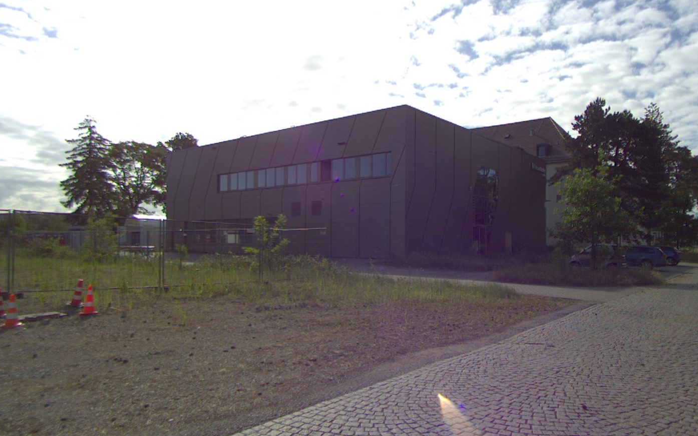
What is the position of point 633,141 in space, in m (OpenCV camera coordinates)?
(32.23, -8.34, 54.92)

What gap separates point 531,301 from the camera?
467 inches

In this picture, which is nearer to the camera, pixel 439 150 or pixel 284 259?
pixel 284 259

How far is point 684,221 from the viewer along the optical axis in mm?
46462

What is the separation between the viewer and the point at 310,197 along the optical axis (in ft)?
125

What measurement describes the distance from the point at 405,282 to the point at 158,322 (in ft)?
27.2

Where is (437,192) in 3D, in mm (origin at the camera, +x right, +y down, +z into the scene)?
(6561, -1754, 36180)

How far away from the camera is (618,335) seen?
7.41 metres

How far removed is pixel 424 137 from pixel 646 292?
73.5ft

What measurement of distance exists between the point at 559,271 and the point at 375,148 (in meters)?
18.1

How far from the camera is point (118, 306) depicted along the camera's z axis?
32.0ft

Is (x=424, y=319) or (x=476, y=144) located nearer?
(x=424, y=319)

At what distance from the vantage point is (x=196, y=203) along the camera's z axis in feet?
159

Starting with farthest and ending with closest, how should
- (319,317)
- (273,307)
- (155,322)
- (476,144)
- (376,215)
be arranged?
1. (476,144)
2. (376,215)
3. (273,307)
4. (319,317)
5. (155,322)

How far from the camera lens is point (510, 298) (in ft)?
39.7

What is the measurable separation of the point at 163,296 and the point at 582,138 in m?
55.6

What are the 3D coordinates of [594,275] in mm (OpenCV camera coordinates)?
(9468, 2118, 18567)

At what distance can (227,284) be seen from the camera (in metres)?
14.1

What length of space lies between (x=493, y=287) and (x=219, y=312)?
8.23 metres

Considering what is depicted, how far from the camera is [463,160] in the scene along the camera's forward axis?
39520 millimetres

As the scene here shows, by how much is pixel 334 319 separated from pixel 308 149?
3042 cm

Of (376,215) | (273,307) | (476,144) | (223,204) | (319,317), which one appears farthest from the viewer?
(223,204)

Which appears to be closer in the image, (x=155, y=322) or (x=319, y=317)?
(x=155, y=322)
